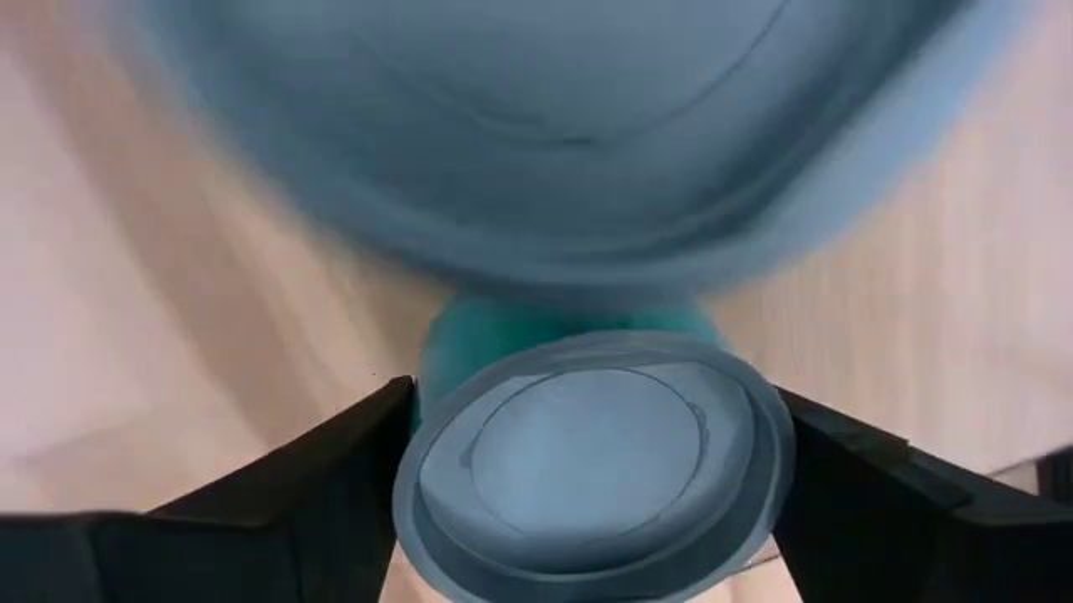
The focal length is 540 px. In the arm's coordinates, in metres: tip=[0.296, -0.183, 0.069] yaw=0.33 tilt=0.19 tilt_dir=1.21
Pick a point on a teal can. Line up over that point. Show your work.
Teal can: pixel (590, 461)
Where the gripper would land: (588, 395)
Error right in the image ≈ -0.003 m
Error up in the image ≈ -0.003 m
Image right, in the arm's axes = (cos(yaw), sin(yaw)) = (cos(0.33), sin(0.33)) = (0.946, 0.324)
Image up, in the arm's axes = (-sin(yaw), cos(yaw)) = (-0.324, 0.946)
Move = error right × image right + error up × image up = -0.003 × (0.946, 0.324) + (-0.003) × (-0.324, 0.946) = (-0.002, -0.004) m
Goal = tip + move = (0.296, -0.183) + (-0.002, -0.004) = (0.294, -0.187) m
Distance to move = √((-0.002)² + (-0.004)²) = 0.004 m
Lined up already (within 0.02 m)? 0.004 < 0.02, so yes
